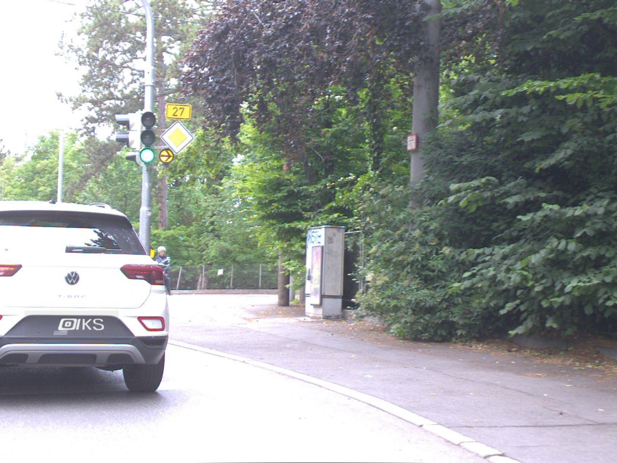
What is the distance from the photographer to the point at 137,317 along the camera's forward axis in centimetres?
970

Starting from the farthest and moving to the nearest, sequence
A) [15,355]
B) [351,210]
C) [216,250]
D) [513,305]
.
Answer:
[216,250] → [351,210] → [513,305] → [15,355]

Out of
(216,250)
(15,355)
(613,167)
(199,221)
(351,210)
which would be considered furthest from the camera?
(199,221)

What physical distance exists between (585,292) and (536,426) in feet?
12.1

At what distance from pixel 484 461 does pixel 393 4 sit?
6632 millimetres

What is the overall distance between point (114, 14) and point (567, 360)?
4476cm

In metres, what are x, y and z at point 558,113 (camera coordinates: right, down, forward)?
(2.71, -1.27, 14.31)

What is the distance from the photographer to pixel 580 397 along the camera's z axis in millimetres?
11115

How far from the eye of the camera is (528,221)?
13.1 meters

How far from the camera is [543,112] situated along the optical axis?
13506mm

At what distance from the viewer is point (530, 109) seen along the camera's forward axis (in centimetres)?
1447

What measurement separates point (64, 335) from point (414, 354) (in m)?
5.87

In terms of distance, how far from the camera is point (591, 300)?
13.0 m

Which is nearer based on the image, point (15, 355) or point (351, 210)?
point (15, 355)

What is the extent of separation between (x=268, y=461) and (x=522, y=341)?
282 inches

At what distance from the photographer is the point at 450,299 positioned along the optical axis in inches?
602

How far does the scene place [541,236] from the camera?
45.8 feet

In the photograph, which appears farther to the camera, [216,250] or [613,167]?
[216,250]

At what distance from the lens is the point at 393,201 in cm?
1721

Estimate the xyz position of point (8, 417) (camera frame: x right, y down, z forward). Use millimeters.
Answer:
(-2168, 1332, 9549)

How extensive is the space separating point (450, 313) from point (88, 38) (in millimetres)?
43193

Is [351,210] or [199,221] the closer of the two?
[351,210]

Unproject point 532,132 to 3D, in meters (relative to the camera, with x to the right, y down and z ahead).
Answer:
(2.36, -1.04, 13.91)
